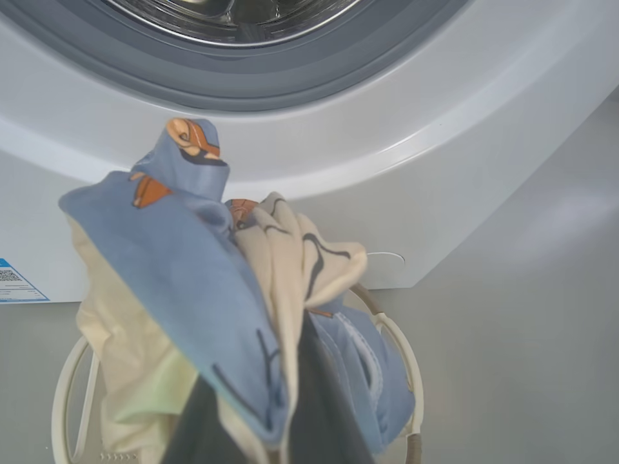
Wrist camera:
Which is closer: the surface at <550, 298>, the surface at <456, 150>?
The closer one is the surface at <456, 150>.
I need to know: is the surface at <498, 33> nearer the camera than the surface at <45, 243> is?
yep
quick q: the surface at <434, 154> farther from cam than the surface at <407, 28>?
yep
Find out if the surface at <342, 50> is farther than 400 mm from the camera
nope
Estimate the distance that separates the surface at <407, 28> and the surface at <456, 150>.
approx 105 mm
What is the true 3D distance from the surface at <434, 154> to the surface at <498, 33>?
Close to 85 mm.
